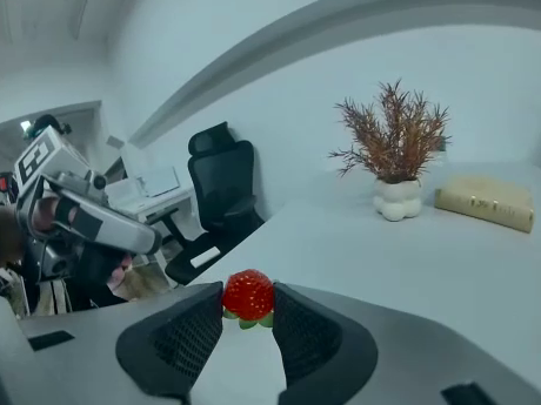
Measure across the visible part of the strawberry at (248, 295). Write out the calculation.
True size ≈ 2.8 cm
Edge pixels: (248, 270), (248, 321)
Size in pixels = 321 - 270 = 51 px
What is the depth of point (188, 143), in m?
1.163
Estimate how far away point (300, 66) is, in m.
0.718
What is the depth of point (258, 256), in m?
0.340
